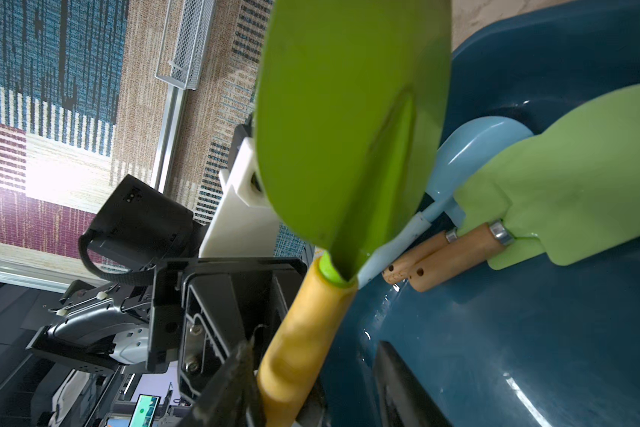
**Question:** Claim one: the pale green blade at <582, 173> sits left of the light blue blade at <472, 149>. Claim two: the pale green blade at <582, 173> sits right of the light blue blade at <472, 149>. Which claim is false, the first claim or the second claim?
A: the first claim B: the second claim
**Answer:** A: the first claim

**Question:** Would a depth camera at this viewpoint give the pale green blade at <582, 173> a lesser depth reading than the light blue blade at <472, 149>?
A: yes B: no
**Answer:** A: yes

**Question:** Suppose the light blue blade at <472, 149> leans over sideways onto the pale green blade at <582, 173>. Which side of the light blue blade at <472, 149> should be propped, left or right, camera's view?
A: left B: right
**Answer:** B: right

